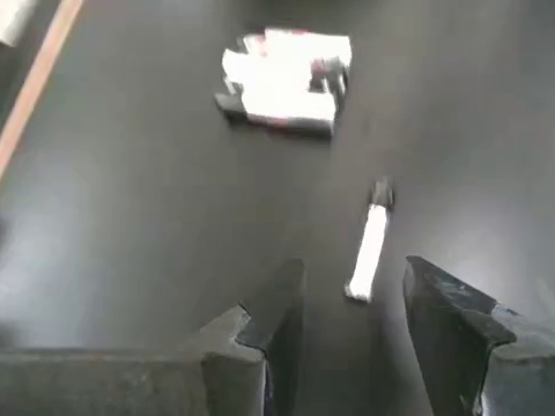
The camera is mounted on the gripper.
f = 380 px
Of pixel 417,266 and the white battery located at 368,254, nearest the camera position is pixel 417,266.
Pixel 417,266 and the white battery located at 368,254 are 4.4 cm apart.
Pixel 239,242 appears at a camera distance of 15.2 cm.
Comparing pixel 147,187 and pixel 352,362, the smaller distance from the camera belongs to pixel 352,362.
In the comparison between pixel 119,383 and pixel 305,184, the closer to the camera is pixel 119,383.
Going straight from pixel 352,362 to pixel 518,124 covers 11.9 cm.
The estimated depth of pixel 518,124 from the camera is 14.9 cm.
